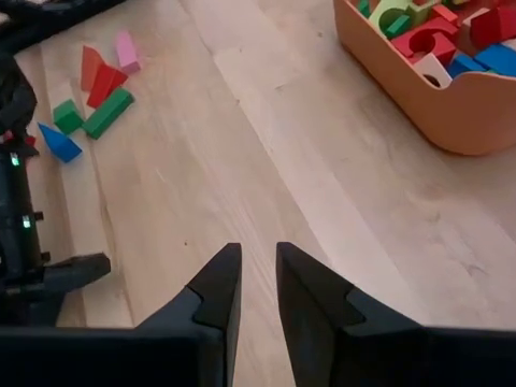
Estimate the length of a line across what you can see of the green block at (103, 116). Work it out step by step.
Actual size ≈ 7.6 cm
Opposite edges: (87, 134), (127, 91)
Apparent size = √((127 - 87)² + (134 - 91)²) = 59 px
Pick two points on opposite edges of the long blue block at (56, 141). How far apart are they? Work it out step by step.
Actual size ≈ 6.4 cm
Opposite edges: (38, 123), (73, 158)
Apparent size = √((73 - 38)² + (158 - 123)²) = 49 px
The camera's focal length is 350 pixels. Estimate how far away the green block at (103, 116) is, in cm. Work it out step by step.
Depth = focal length × actual size / apparent size = 350 × 7.6 / 59 = 45.1 cm
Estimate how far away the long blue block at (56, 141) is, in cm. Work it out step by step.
Depth = focal length × actual size / apparent size = 350 × 6.4 / 49 = 45.7 cm
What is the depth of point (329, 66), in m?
0.414
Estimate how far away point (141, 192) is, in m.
0.394
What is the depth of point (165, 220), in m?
0.371
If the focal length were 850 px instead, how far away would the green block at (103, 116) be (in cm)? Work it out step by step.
Depth = focal length × actual size / apparent size = 850 × 7.6 / 59 = 109.5 cm
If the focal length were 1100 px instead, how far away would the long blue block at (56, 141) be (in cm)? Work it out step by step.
Depth = focal length × actual size / apparent size = 1100 × 6.4 / 49 = 143.7 cm
